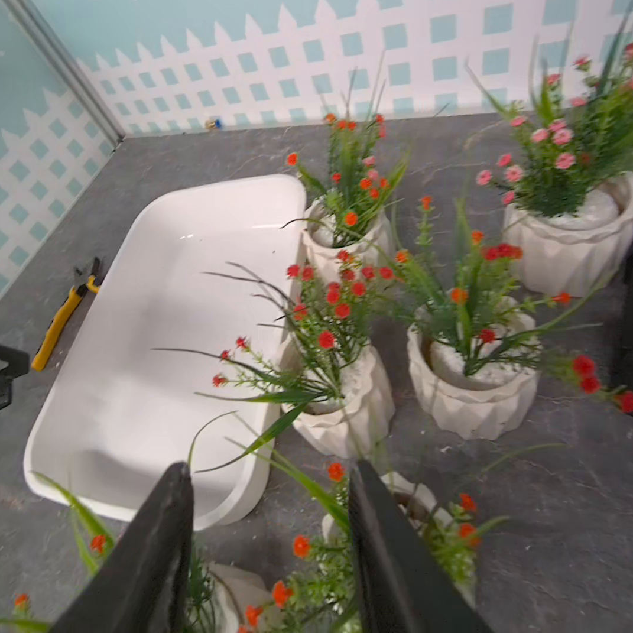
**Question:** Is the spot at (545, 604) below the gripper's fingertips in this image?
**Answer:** yes

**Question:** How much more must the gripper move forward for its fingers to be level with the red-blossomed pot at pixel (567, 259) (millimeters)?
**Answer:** 222 mm

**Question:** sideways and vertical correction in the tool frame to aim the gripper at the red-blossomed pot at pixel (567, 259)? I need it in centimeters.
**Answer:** 23.0 cm right, 4.6 cm down

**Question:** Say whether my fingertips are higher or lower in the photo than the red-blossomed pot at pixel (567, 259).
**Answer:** lower

